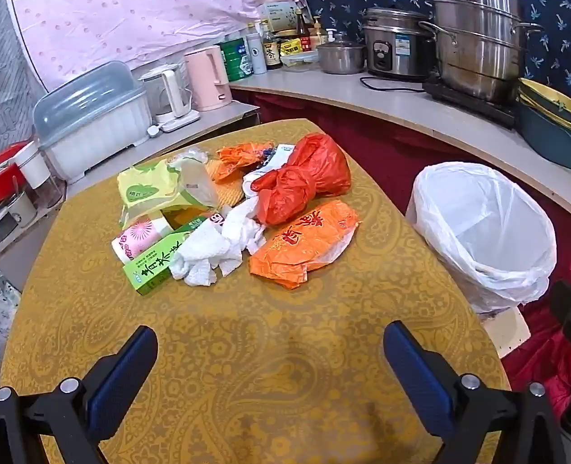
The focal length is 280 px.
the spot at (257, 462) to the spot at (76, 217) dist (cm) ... 60.3
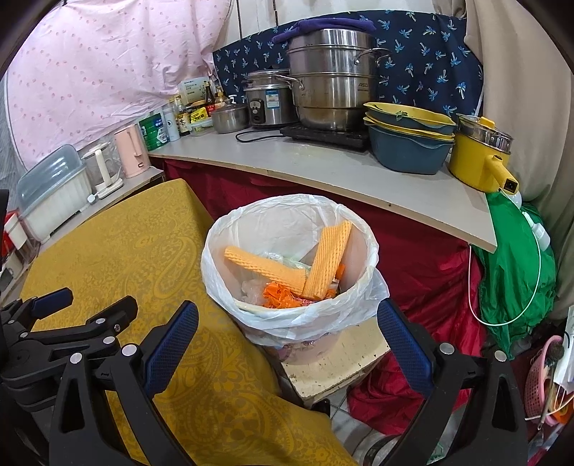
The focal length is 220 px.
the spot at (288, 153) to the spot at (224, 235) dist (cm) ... 33.3
